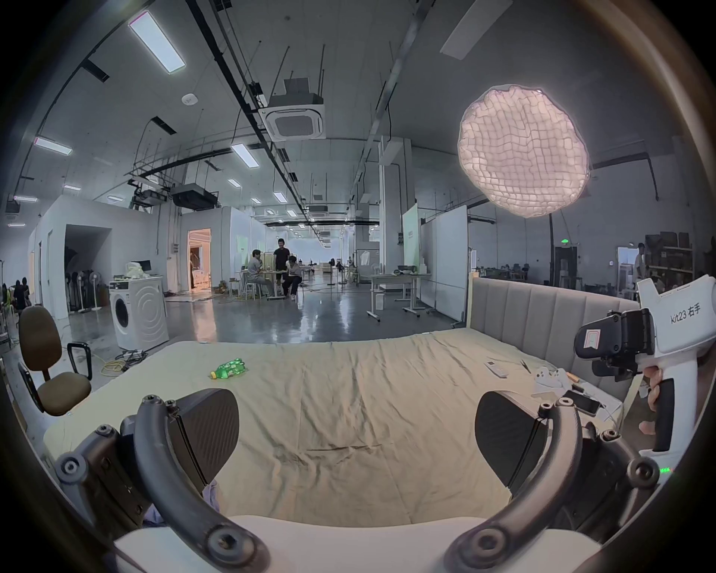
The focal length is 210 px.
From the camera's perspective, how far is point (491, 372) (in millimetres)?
740

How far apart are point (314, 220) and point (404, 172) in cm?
369.5

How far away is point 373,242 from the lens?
7693 millimetres

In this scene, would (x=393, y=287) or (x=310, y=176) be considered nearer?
(x=393, y=287)

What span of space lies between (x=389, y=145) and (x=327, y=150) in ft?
11.279

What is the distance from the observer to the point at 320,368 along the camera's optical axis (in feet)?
2.884

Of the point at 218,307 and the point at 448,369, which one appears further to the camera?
the point at 218,307

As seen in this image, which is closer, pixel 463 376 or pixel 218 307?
pixel 463 376

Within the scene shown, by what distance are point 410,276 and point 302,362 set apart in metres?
2.936

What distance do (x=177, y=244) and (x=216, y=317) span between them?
461.3cm

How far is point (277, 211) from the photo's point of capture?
7.442 m

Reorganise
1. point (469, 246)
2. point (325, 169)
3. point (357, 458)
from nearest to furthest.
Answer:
1. point (357, 458)
2. point (469, 246)
3. point (325, 169)

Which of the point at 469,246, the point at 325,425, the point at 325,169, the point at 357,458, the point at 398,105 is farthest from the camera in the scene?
the point at 325,169

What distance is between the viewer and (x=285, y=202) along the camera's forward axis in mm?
7254

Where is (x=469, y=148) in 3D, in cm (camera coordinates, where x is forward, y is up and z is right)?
(105.0, 88.9, 71.2)

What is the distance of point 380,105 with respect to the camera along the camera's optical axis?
353.5 centimetres

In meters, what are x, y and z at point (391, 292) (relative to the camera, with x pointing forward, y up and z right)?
(6.303, -0.144, 1.000)

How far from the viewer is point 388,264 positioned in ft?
20.712

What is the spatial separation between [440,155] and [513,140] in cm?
751.0

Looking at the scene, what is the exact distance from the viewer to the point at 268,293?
538.0 centimetres

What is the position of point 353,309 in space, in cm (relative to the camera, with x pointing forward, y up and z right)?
(437.7, -44.7, -10.3)

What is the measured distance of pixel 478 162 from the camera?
1083mm

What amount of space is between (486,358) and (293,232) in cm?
749.5
